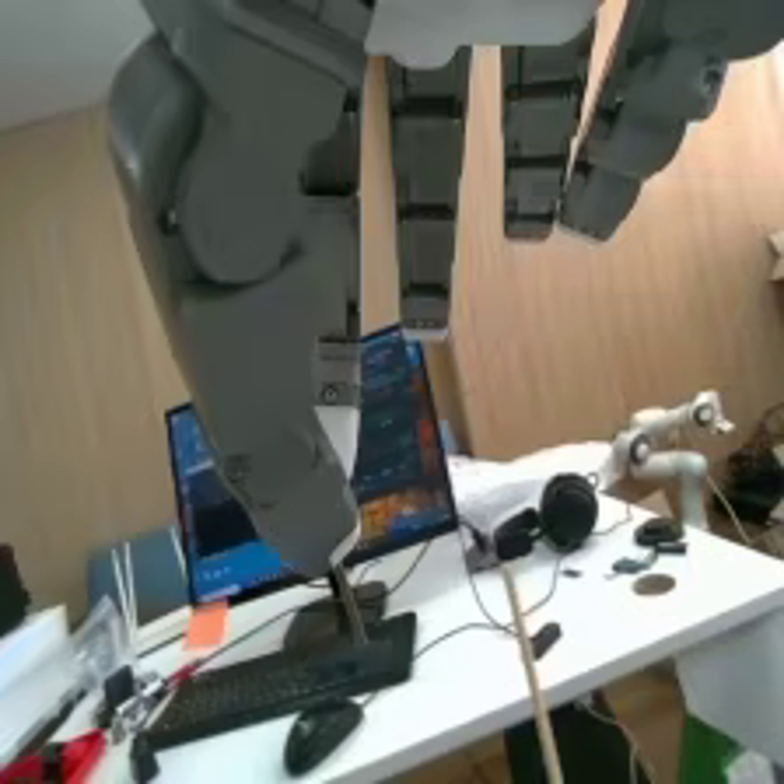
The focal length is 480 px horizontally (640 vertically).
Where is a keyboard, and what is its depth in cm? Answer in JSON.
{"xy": [260, 691], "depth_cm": 76.1}
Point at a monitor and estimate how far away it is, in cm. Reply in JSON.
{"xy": [400, 481], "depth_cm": 93.5}
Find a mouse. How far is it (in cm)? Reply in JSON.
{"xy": [320, 729], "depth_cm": 59.5}
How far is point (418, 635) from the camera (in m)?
0.797
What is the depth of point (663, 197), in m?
2.638
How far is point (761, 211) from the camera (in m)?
2.719
